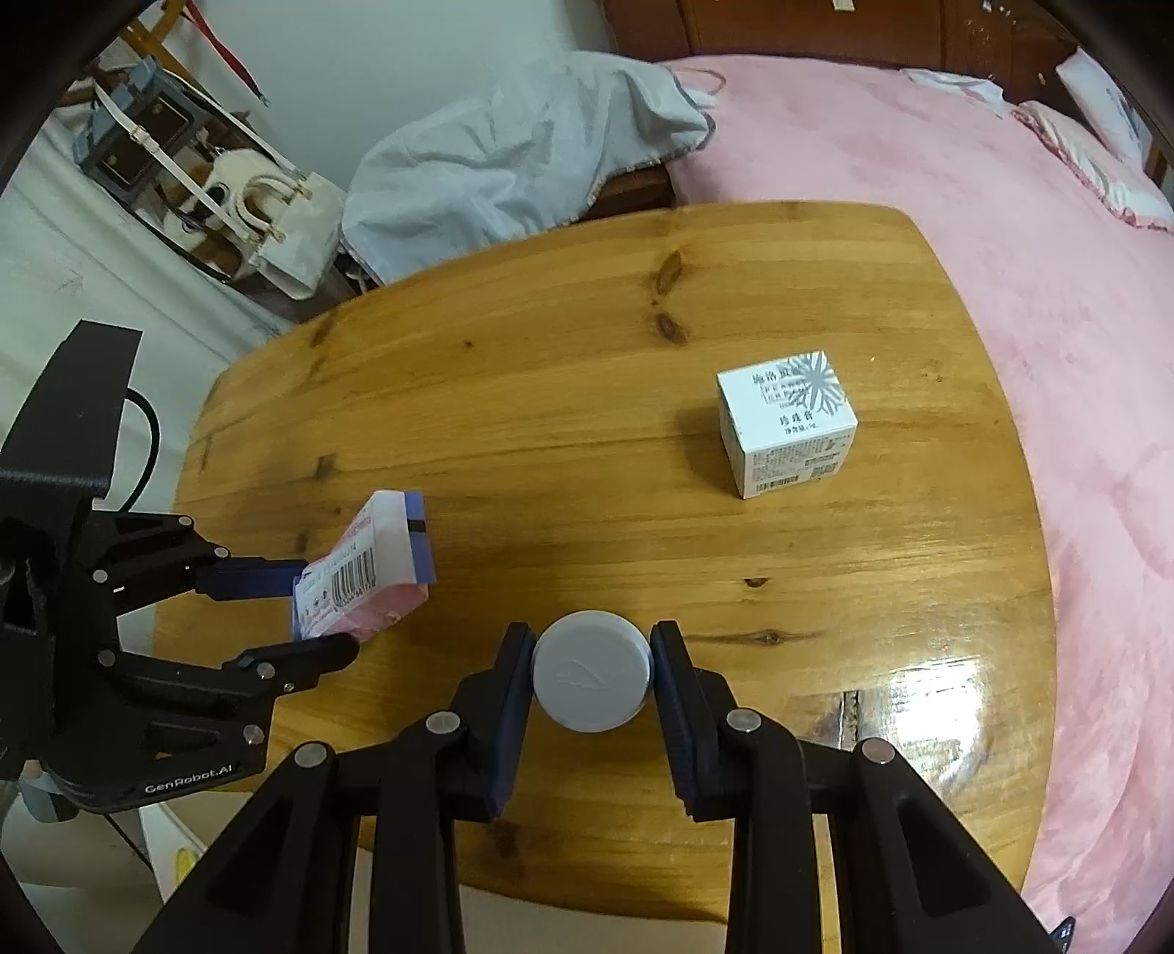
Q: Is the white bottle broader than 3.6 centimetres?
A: no
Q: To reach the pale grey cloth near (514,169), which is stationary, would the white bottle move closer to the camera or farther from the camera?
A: farther
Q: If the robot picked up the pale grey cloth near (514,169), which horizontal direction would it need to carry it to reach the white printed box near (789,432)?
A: right
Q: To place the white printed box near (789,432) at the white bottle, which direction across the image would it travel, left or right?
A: left
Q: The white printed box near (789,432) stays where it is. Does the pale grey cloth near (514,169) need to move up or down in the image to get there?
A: down
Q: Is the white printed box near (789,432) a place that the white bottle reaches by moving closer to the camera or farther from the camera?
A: farther
